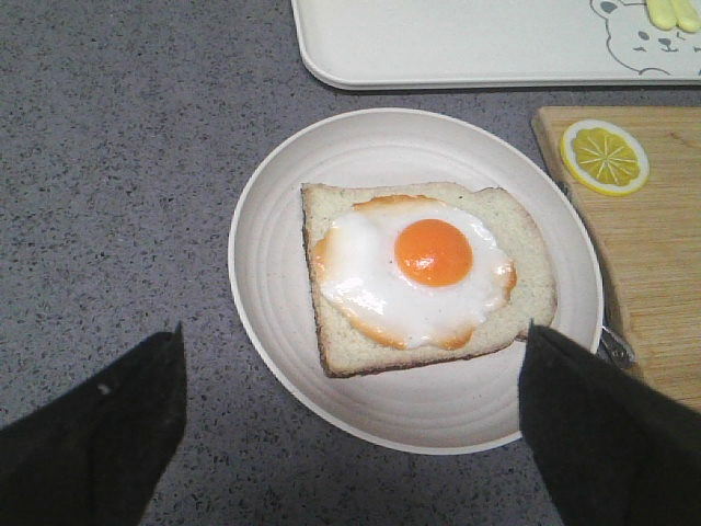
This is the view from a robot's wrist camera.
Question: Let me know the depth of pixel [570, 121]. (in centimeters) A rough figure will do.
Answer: 36 centimeters.

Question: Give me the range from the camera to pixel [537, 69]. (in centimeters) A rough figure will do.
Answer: 41 centimeters.

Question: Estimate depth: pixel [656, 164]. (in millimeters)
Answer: 358 millimeters.

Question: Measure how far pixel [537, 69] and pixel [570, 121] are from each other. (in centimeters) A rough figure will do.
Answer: 7 centimeters.

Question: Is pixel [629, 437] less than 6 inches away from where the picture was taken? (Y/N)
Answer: Y.

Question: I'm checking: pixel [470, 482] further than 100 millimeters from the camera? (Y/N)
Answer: Y.

